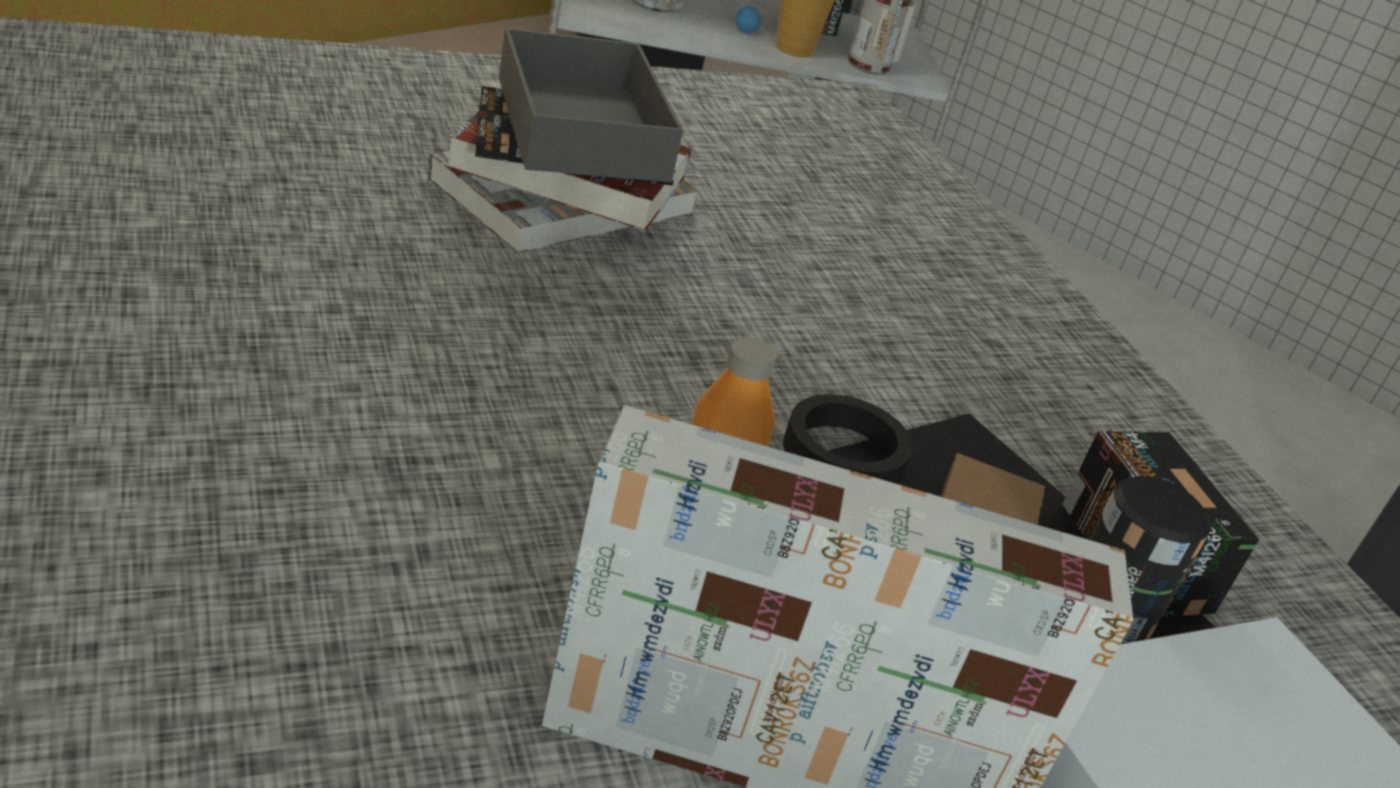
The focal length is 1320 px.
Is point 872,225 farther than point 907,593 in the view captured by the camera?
Yes

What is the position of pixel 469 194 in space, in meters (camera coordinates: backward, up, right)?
(-1.249, 0.189, -0.218)

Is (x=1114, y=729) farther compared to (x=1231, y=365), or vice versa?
(x=1231, y=365)

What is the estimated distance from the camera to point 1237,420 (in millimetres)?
2796

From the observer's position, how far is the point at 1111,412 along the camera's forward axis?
1206 millimetres

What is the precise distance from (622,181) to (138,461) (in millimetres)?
531

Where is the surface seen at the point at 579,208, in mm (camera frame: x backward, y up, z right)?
(-1249, 176, -114)

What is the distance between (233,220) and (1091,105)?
8.277 feet

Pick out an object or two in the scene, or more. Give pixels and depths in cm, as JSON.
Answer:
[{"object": "box", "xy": [823, 622], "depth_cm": 68.9}, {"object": "bin", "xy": [590, 94], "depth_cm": 134.7}]

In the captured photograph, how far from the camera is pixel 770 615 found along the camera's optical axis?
693 mm

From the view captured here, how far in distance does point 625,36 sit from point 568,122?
31.65 inches

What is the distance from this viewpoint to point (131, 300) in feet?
3.372

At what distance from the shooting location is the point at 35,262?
1.042 m

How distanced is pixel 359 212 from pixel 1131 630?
0.757m

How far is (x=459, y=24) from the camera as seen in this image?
3.663 metres

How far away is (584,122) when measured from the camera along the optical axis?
117.1 cm

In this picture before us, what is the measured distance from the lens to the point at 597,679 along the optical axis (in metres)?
0.743
